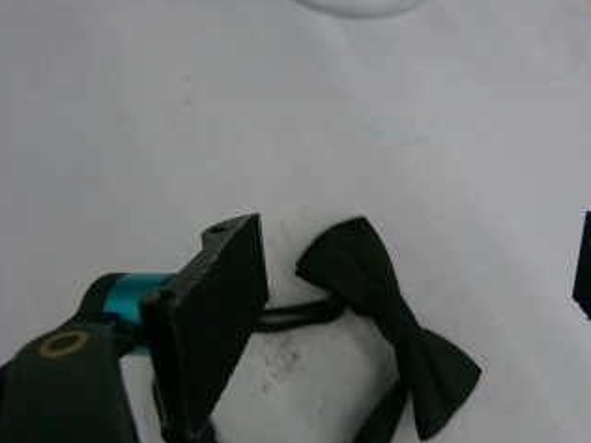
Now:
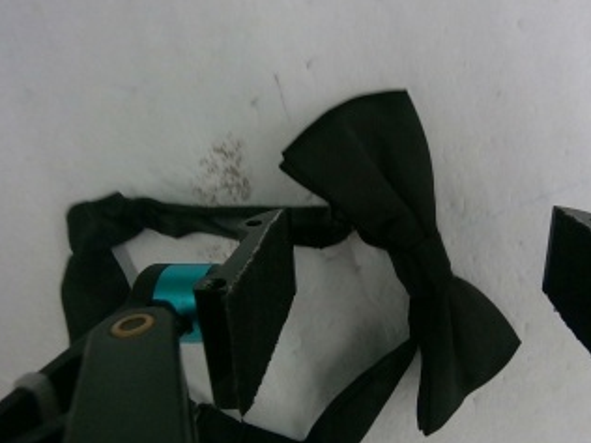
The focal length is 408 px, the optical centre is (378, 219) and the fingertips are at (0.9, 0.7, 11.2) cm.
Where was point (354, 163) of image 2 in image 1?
[341, 265]
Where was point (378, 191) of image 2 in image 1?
[360, 279]
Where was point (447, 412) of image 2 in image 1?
[437, 426]
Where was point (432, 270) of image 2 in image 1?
[405, 325]
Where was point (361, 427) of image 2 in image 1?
out of view
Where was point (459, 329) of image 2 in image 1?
[435, 366]
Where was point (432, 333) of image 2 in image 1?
[414, 369]
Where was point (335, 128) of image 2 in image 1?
[325, 243]
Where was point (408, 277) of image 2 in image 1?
[390, 334]
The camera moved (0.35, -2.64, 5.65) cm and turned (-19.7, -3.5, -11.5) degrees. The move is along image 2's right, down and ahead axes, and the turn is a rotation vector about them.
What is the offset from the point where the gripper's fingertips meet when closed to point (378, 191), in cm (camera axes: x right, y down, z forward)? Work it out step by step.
In image 1: (360, 279)
Lens distortion: small
With the camera's turn undone = (360, 279) rotated by (19.7, 3.5, 11.5) degrees = (388, 136)
Parallax in y = 136 - 191 = -55 px
Pixels from centre = 136 - 219 = -83 px
Depth = (focal length * move down - pixels from centre * move ahead) / parallax = (408 * (-2.64) - (-83) * 5.65) / (-55) = (-1077.12 - (-468.95)) / (-55) = -608.17 / (-55) = 11.1 cm
Right of the camera = (x - centre x) * depth / focal length = (378 - 378) * 11.1 / 408 = 0.0 cm
Down from the camera = (y - centre y) * depth / focal length = (191 - 219) * 11.1 / 408 = -0.8 cm
From the fingertips = (right, down, depth) - fingertips = (0.0, -0.8, 11.1) - (0.9, 0.7, 11.2) = (-0.9, -1.5, -0.1) cm
Would the fingertips close on that exact spot? maybe
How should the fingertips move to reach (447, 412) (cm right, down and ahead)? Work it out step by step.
In image 1: (437, 426)
Lens distortion: small
With the camera's turn undone = (437, 426) rotated by (19.7, 3.5, 11.5) degrees = (430, 281)
Parallax in y = 281 - 412 = -131 px
Pixels from centre = 281 - 219 = 62 px
Depth = (focal length * move down - pixels from centre * move ahead) / parallax = (408 * (-2.64) - 62 * 5.65) / (-131) = (-1077.12 - 350.3) / (-131) = -1427.42 / (-131) = 10.9 cm
Right of the camera = (x - centre x) * depth / focal length = (447 - 378) * 10.9 / 408 = 1.8 cm
Down from the camera = (y - centre y) * depth / focal length = (412 - 219) * 10.9 / 408 = 5.2 cm
From the fingertips = (right, down, depth) - fingertips = (1.8, 5.2, 10.9) - (0.9, 0.7, 11.2) = (0.9, 4.5, -0.3) cm
Would the fingertips close on that exact spot? no
